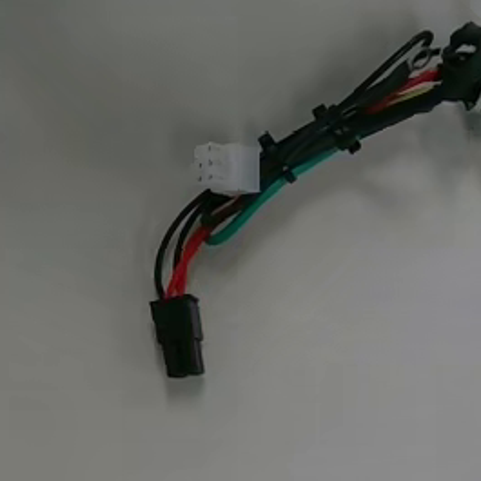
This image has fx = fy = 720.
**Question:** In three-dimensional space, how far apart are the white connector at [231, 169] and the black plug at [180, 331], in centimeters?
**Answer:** 5.4 centimeters

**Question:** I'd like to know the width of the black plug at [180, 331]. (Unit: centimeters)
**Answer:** 1.5 centimeters

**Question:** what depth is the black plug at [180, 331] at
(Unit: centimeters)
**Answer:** 23.1 centimeters

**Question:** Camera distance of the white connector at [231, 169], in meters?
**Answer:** 0.219 meters

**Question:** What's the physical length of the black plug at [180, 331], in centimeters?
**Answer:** 2.6 centimeters

